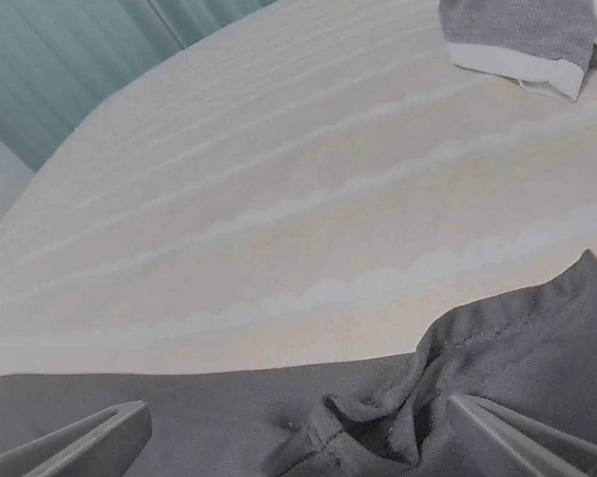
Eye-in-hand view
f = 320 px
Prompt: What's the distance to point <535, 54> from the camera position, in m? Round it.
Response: 0.19

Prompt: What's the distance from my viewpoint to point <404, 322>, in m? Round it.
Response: 0.14

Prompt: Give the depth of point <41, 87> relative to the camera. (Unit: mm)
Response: 1497

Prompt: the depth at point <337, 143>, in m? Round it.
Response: 0.25

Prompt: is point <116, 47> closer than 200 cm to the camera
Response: yes

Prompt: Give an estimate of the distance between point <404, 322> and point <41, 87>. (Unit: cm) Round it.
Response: 227

